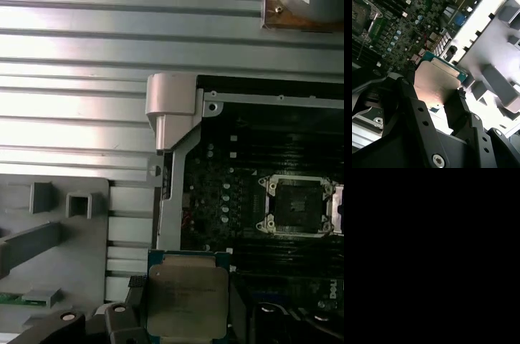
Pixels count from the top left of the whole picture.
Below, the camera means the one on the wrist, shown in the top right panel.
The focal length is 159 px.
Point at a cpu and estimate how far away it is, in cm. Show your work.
Position in the image: (438, 81)
Endpoints: (415, 70), (451, 94)
Size in pixels = sqrt((451 - 415)**2 + (94 - 70)**2) = 43 px
Physical size ~ 4.1 cm
Depth = focal length * physical size / size in pixels = 159 * 4.1 / 43 = 15.2 cm
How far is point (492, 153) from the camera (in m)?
0.08
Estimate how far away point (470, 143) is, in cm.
9.1
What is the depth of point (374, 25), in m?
0.31
